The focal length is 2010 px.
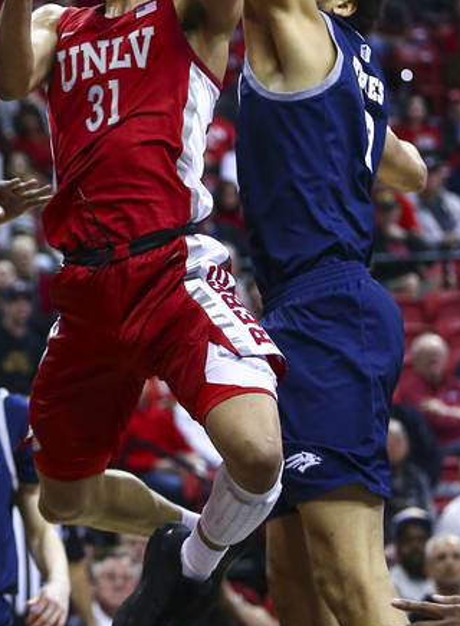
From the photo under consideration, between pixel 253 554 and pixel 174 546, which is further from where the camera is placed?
pixel 253 554

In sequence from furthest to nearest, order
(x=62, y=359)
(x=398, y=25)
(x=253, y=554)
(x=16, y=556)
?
(x=398, y=25) > (x=253, y=554) > (x=16, y=556) > (x=62, y=359)

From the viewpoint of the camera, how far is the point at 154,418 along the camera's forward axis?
1164 centimetres

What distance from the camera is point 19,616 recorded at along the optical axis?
9.03m

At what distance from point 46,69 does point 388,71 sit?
12508mm

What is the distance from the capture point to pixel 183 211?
5464 mm

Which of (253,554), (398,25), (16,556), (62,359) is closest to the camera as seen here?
(62,359)

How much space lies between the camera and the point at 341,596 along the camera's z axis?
17.7ft

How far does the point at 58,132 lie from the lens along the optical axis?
18.4 ft

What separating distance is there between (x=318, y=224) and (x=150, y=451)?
5.71 m

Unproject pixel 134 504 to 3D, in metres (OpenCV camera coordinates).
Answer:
(-0.28, 0.56, 5.86)

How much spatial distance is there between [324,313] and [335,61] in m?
0.73

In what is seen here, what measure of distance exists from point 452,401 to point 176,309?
313 inches

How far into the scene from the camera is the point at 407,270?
564 inches

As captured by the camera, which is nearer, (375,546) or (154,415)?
(375,546)

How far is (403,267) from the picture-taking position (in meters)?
14.3

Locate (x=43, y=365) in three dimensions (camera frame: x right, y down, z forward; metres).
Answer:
(-0.50, 0.14, 5.41)

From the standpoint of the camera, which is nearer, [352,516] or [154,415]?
[352,516]

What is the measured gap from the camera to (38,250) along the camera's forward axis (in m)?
12.9

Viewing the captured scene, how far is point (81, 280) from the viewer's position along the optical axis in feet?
17.5

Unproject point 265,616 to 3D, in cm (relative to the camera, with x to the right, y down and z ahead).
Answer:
(18, 157, 1041)

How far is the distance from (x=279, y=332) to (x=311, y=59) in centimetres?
78

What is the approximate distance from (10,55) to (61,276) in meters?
0.63
